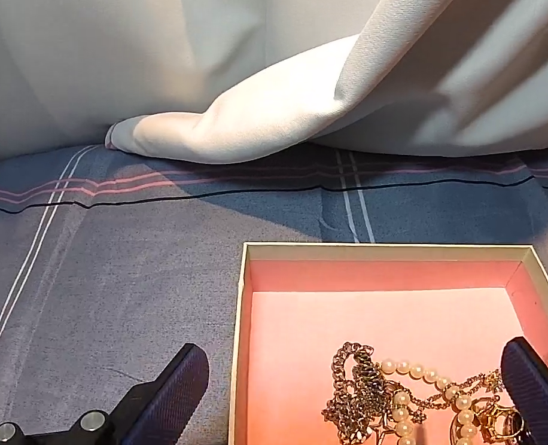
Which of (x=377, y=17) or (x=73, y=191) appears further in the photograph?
(x=73, y=191)

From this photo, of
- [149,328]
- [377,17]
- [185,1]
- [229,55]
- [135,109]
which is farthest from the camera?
[135,109]

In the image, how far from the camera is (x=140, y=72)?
1.048 ft

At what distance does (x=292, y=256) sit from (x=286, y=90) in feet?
0.347

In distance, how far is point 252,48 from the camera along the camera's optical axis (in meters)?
0.332

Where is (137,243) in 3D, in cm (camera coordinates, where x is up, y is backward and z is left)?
(-1.6, -29.3, 11.5)

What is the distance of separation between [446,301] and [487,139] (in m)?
0.139

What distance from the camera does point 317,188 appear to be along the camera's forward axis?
0.326 meters

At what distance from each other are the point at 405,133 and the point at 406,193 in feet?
0.186

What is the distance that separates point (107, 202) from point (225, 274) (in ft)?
0.534

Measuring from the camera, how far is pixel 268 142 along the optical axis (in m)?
0.238

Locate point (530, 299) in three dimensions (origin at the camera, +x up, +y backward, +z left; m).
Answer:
(-0.053, -0.205, -0.175)

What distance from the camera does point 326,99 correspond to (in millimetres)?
200

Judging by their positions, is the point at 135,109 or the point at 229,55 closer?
the point at 229,55

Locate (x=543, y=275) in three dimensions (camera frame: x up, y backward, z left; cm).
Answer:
(-3.4, -19.2, -17.4)

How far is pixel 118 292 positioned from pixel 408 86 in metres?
0.256

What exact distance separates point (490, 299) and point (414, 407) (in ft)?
0.350

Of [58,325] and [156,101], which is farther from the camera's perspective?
[156,101]

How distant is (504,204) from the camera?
30.0cm

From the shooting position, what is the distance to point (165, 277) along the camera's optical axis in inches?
10.40

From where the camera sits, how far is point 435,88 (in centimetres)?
22.4

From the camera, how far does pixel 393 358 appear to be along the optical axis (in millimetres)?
210

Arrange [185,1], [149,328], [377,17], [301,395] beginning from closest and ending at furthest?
[377,17] → [301,395] → [149,328] → [185,1]
